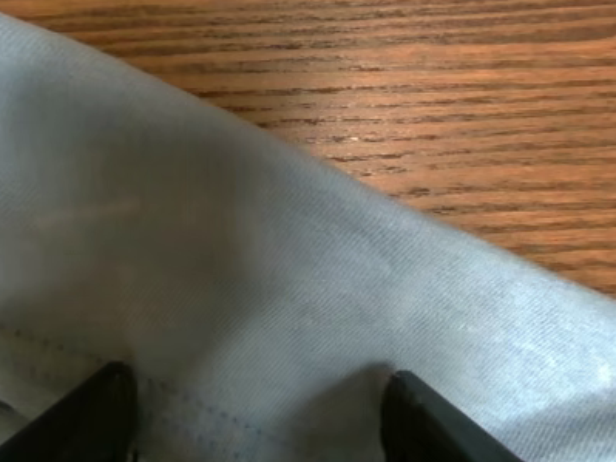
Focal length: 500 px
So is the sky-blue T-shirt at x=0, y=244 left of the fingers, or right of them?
left
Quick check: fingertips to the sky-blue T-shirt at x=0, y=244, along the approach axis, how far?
1.2 cm
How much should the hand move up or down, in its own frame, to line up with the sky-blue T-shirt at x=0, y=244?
2.5 cm up
